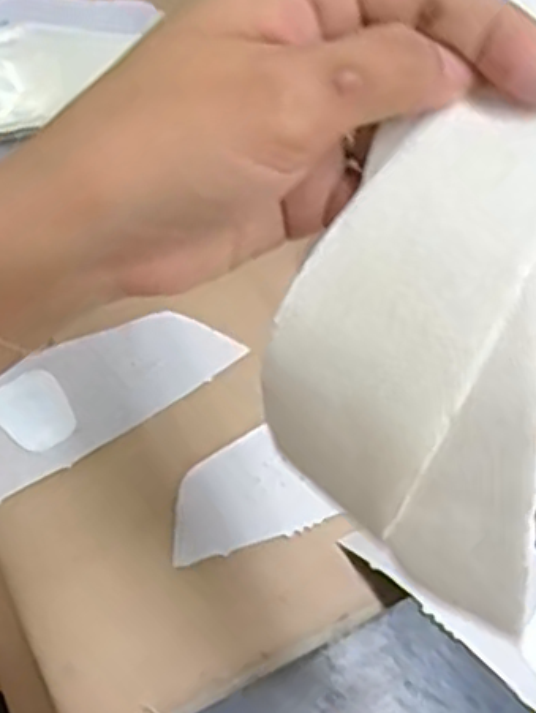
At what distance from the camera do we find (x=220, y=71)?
8.27 inches

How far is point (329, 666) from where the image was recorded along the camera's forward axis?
14.50 inches

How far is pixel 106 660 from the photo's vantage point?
37.9cm

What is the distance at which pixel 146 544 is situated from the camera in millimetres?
401

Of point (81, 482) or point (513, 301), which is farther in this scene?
point (81, 482)

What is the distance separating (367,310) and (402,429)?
32 mm

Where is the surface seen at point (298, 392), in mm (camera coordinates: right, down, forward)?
(8, 10, 252)

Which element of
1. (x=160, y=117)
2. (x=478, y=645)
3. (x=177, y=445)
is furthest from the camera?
(x=177, y=445)

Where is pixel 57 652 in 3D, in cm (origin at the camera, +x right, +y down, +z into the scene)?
(-8.9, 12.5, 37.6)

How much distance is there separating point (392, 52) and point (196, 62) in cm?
4.5

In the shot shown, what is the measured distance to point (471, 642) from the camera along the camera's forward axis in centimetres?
37.9

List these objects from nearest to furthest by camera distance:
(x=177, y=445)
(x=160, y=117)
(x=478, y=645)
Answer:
(x=160, y=117) → (x=478, y=645) → (x=177, y=445)

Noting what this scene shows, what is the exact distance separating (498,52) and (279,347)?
89 millimetres

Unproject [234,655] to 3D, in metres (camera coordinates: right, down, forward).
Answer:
(-0.014, 0.129, 0.388)

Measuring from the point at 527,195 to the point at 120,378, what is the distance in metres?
0.251

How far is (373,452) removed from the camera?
9.83 inches

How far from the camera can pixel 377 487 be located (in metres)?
0.256

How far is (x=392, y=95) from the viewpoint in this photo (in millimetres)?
222

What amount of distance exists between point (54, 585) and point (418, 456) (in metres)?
0.207

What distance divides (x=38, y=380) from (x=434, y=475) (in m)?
0.236

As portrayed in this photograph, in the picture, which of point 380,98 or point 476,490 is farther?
point 476,490

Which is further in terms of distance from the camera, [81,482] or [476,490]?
[81,482]

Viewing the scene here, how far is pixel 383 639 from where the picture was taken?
376 millimetres
